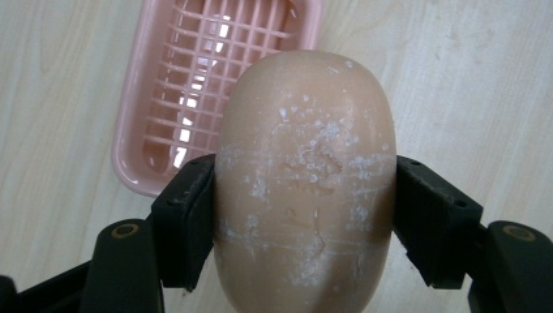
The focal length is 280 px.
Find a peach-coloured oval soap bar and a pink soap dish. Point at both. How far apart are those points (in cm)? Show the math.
Peach-coloured oval soap bar: at (305, 161), depth ≈ 7.4 cm
Pink soap dish: at (202, 38), depth ≈ 15.3 cm
Gap across the image ≈ 8.1 cm
Depth gap = 15.3 - 7.4 = 7.9 cm
Distance = sqrt(gap across the image^2 + depth gap^2) = sqrt(8.1^2 + 7.9^2) = 11.3 cm
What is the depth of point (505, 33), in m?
0.162
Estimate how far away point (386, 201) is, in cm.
8.2
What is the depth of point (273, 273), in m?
0.076
